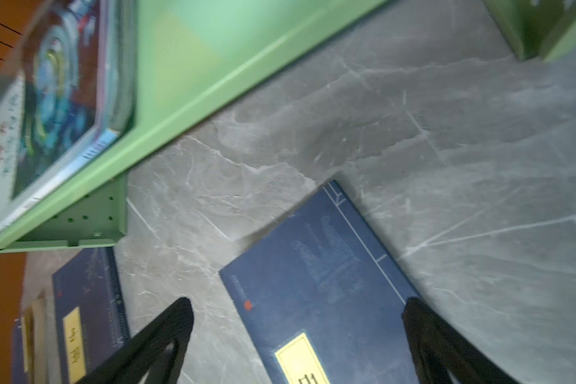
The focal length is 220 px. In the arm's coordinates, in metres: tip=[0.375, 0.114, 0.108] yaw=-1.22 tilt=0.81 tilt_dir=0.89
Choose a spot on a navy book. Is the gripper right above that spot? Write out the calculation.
Navy book: at (320, 290)
Going straight down, the gripper lands at: (347, 274)
Gap right in the image ≈ -0.024 m
Gap up in the image ≈ -0.014 m
Image right, in the arm's axes = (cos(yaw), sin(yaw)) = (cos(-1.22), sin(-1.22)) = (0.344, -0.939)
Image up, in the arm's axes = (-sin(yaw), cos(yaw)) = (0.939, 0.344)
Move = gap right * image right + gap up * image up = -0.024 * (0.344, -0.939) + (-0.014) * (0.939, 0.344) = (-0.021, 0.018) m
Goal = tip + move = (0.375, 0.114) + (-0.021, 0.018) = (0.354, 0.132) m
Length of the move = sqrt((-0.021)^2 + 0.018^2) = 0.028 m
Lined up (within 0.02 m)? 0.028 >= 0.02, so no
